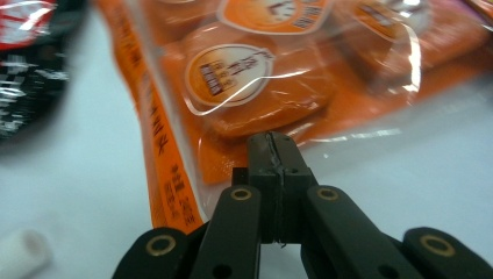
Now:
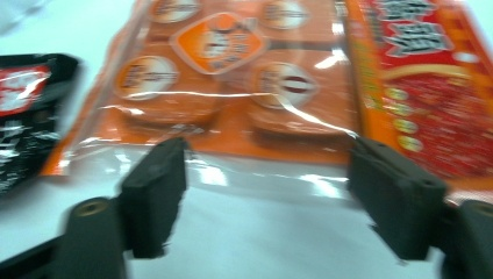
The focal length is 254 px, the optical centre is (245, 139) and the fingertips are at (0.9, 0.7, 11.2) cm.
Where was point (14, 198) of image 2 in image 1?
[21, 142]
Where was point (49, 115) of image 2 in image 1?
[55, 51]
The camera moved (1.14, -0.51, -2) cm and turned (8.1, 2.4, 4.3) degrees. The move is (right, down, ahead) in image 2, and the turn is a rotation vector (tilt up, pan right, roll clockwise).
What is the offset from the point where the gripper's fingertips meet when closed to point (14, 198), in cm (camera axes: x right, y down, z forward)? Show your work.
In image 1: (21, 142)
Lens distortion: small
With the camera's turn undone = (21, 142) rotated by (-8.1, -2.4, -4.3) degrees = (0, 197)
Parallax in x = 0 - 14 = -14 px
Pixels from centre = 0 - 245 = -245 px
Depth = (focal length * move right - pixels from centre * move ahead) / parallax = (254 * 1.14 - (-245) * (-2)) / (-14) = (289.56 - 490) / (-14) = -200.44 / (-14) = 14.3 cm
Right of the camera: about -13.2 cm
Down from the camera: about 3.4 cm
Offset = (right, down, depth) - fingertips = (-13.2, 3.4, 14.3) - (0.9, 0.7, 11.2) = (-14.1, 2.7, 3.1) cm
Between the fingers? no
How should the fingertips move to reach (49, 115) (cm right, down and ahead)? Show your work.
In image 1: (55, 51)
Lens distortion: small
With the camera's turn undone = (55, 51) rotated by (-8.1, -2.4, -4.3) degrees = (40, 102)
Parallax in y = 102 - 115 = -13 px
Pixels from centre = 102 - 139 = -37 px
Depth = (focal length * move down - pixels from centre * move ahead) / parallax = (254 * (-0.51) - (-37) * (-2)) / (-13) = (-129.54 - 74) / (-13) = -203.54 / (-13) = 15.7 cm
Right of the camera: about -12.3 cm
Down from the camera: about -1.5 cm
Offset = (right, down, depth) - fingertips = (-12.3, -1.5, 15.7) - (0.9, 0.7, 11.2) = (-13.2, -2.2, 4.5) cm
Between the fingers? no
